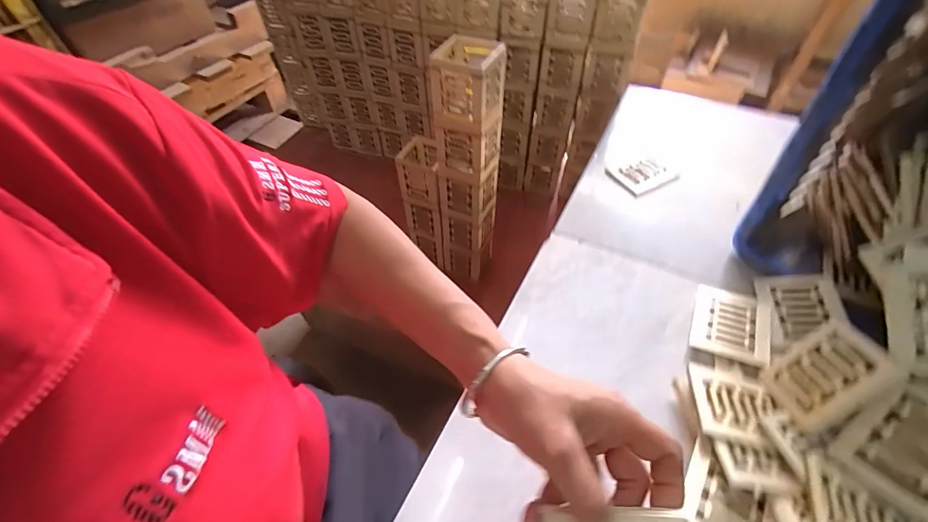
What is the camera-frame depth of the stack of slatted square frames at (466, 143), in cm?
62.7
